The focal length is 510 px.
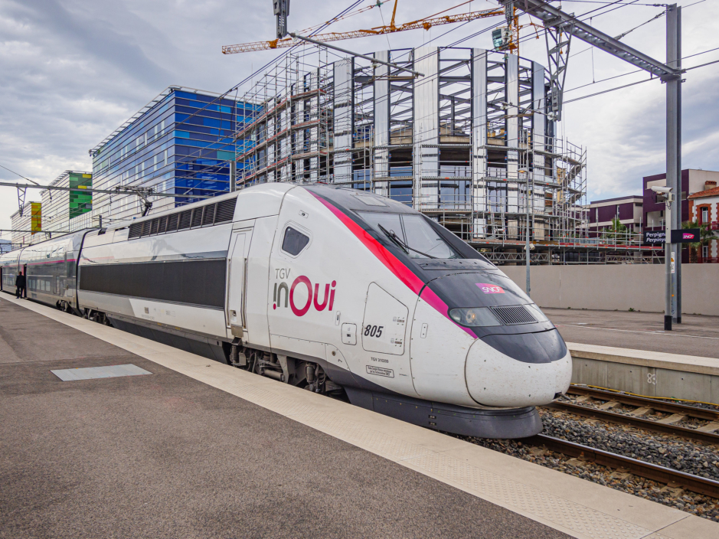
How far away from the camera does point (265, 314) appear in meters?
7.85

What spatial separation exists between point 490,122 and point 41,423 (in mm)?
41269

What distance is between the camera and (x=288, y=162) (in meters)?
39.2

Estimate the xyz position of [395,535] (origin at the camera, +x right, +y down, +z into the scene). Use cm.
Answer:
(24, 177, 339)

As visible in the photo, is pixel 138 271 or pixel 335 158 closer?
pixel 138 271

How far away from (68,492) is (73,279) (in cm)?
1854

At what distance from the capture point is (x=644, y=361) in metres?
9.54

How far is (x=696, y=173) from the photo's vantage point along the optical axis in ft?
194

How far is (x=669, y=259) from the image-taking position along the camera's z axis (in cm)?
1685

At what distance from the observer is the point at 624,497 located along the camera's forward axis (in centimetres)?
402

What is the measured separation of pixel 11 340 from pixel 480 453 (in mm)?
12419

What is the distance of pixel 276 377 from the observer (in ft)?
27.1

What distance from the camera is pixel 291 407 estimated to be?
628 cm

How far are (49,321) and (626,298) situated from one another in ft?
80.4

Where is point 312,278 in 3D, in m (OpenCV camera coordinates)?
(-0.65, 0.12, 6.94)

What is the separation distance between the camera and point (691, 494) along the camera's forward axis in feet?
17.1

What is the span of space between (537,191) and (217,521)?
137 ft

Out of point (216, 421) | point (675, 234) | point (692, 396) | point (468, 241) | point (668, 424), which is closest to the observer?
point (216, 421)

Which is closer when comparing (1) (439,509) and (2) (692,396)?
(1) (439,509)

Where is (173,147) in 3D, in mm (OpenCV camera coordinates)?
(-19593, -12857, 53544)

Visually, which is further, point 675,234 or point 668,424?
point 675,234

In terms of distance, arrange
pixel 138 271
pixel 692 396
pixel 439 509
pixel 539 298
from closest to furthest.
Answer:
pixel 439 509 < pixel 692 396 < pixel 138 271 < pixel 539 298

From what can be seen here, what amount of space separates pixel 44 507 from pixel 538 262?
4299 centimetres
